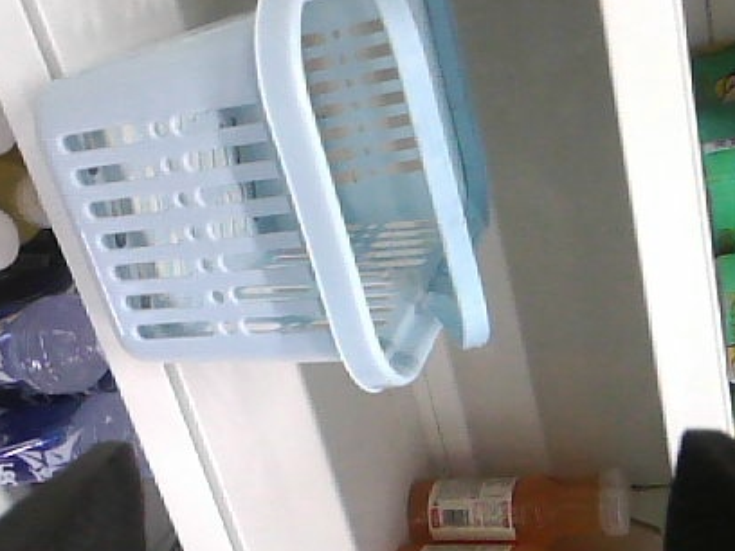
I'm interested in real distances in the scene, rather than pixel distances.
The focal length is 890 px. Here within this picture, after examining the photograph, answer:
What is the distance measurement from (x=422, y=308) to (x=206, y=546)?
0.222 m

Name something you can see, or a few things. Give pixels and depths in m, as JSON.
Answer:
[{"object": "basket", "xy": [195, 222], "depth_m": 0.412}]

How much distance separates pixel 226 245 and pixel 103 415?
318 millimetres

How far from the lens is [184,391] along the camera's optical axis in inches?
21.23

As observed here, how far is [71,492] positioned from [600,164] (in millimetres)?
695

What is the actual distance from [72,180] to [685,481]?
0.363 metres

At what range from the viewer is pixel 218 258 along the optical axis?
416mm

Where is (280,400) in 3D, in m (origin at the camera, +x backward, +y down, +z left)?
(-0.640, 0.090, 0.063)

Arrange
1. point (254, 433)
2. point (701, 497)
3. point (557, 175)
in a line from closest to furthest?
point (701, 497) < point (254, 433) < point (557, 175)

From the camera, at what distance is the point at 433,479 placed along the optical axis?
902 millimetres

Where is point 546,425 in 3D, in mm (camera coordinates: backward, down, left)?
(-879, 150, -178)

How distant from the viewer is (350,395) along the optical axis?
759 millimetres

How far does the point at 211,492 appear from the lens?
0.565m

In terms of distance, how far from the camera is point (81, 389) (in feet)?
2.226

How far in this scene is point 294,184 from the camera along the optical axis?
0.358 m

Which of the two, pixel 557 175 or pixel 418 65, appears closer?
pixel 418 65

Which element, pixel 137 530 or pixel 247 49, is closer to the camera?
pixel 137 530

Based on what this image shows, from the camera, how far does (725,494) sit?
9.9 centimetres
